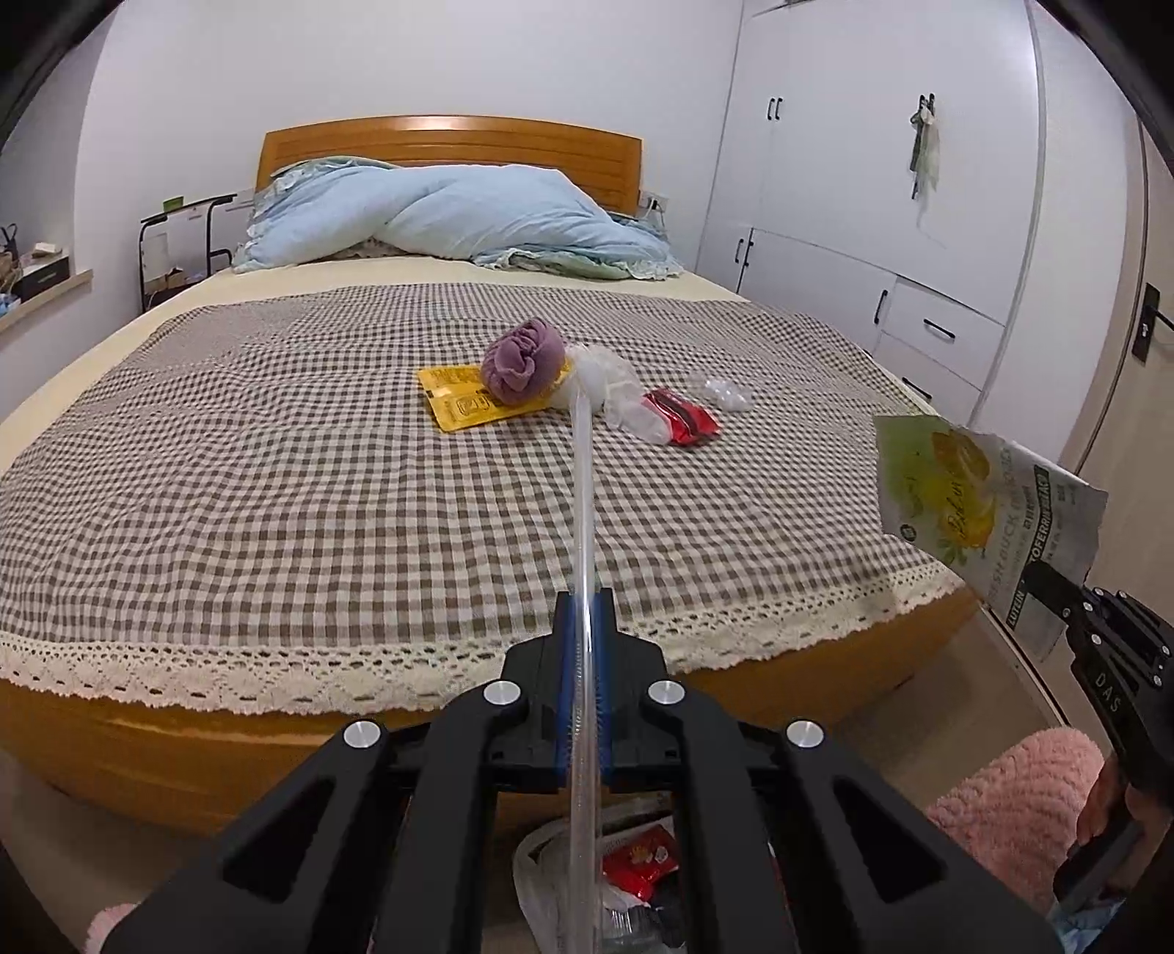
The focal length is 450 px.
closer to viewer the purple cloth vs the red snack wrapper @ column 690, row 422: The purple cloth
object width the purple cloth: 7.6 centimeters
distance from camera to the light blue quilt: 104.5 centimeters
